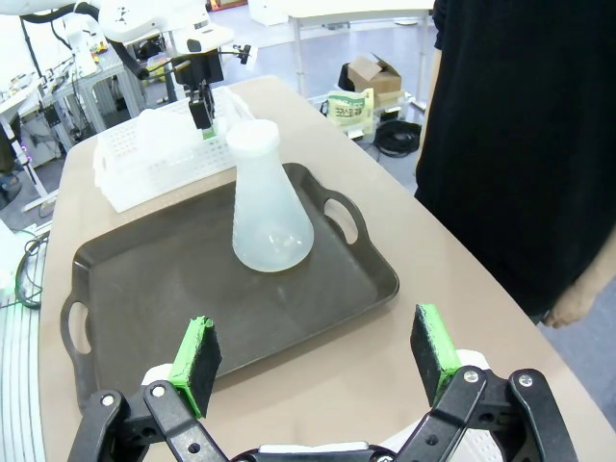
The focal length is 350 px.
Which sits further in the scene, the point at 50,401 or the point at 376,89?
the point at 376,89

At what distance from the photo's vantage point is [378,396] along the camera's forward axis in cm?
31.9

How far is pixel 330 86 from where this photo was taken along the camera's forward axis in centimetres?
297.3

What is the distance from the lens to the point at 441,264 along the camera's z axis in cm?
42.2

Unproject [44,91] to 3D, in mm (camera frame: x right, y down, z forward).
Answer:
(-1765, -991, 1701)

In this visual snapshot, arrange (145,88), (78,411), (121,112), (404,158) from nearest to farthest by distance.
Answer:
1. (78,411)
2. (404,158)
3. (121,112)
4. (145,88)

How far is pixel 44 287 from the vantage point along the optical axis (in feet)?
1.45

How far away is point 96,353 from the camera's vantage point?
362 mm

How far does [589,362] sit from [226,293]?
1469 mm

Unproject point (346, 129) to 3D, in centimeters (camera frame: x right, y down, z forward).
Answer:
(23.0, -67.7, 205.9)

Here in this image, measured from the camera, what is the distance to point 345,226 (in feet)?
1.53

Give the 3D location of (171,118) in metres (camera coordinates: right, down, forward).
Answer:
(-0.256, -0.226, 0.592)

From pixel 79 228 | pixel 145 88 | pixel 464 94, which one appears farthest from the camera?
pixel 145 88

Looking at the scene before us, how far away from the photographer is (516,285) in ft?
1.51

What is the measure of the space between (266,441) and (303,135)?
523 millimetres

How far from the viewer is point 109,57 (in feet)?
6.39

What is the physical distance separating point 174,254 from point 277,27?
5260 millimetres

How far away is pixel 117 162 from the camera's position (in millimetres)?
643

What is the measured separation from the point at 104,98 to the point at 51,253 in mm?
2431

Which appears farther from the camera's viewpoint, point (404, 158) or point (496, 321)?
point (404, 158)

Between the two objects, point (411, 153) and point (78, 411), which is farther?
point (411, 153)

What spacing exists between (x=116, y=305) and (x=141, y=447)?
1.253 feet

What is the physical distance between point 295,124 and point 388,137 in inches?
64.78
